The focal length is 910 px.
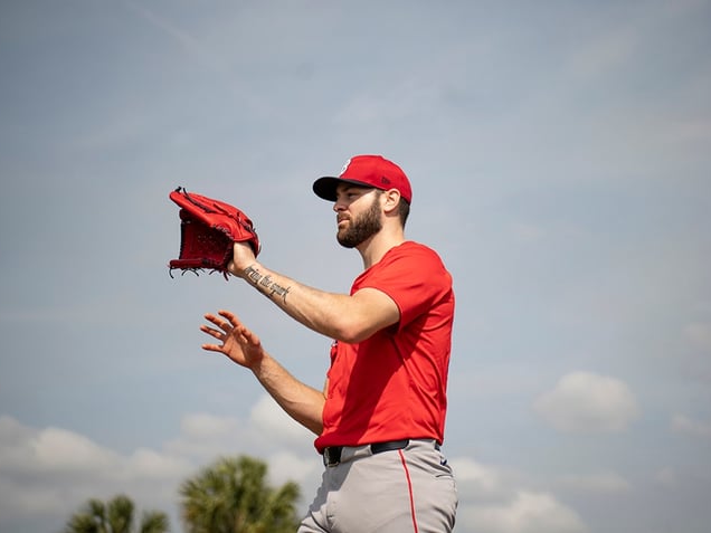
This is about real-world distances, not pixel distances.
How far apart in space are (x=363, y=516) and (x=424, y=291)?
4.04 ft

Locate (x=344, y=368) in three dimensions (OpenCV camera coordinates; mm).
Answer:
(-60, 577, 5142)

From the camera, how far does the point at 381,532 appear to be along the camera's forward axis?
4620 mm

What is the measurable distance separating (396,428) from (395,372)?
30 centimetres

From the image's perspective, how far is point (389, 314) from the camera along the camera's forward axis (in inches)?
187

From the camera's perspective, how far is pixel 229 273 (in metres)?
5.15

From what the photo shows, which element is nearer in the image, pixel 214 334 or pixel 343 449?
pixel 343 449

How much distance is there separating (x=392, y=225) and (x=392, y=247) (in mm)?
180

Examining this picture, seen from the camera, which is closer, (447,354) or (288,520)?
(447,354)

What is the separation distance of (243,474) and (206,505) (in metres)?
1.32

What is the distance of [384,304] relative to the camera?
472cm

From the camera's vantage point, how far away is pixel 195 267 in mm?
5224

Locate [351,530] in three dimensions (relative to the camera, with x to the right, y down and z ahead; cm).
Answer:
(-2, 138, 474)

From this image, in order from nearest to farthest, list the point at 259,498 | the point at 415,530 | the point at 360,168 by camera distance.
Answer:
1. the point at 415,530
2. the point at 360,168
3. the point at 259,498

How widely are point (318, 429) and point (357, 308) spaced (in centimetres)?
141

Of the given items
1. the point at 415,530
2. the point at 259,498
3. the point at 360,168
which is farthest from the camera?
the point at 259,498

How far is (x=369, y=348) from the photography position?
5.02m

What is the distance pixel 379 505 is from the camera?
467 centimetres

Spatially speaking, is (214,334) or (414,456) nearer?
(414,456)

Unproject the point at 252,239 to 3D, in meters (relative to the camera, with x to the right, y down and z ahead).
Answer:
(-0.58, -0.15, 5.13)

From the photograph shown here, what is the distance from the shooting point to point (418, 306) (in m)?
4.89

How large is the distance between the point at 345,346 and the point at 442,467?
92cm

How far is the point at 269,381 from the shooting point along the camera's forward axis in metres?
5.90
